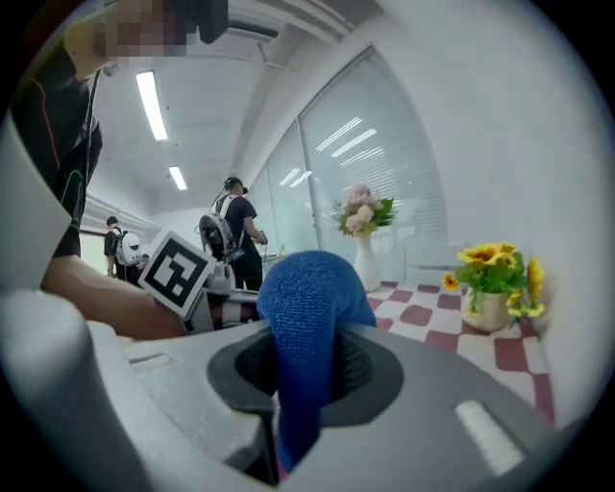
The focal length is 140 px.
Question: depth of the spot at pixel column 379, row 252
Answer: 94.5 cm.

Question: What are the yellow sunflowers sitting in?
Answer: A small pale pot

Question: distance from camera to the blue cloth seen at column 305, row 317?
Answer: 7.6 cm.

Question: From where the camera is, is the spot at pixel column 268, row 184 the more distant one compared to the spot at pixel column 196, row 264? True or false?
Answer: True.

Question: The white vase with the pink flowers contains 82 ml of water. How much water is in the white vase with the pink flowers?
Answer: 82 ml

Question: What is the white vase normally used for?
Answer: It is normally used for holding and displaying flowers.

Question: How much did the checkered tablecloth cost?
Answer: I can't tell the tablecloth's price from the photo.

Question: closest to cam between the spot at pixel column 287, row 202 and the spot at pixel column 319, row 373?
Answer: The spot at pixel column 319, row 373.

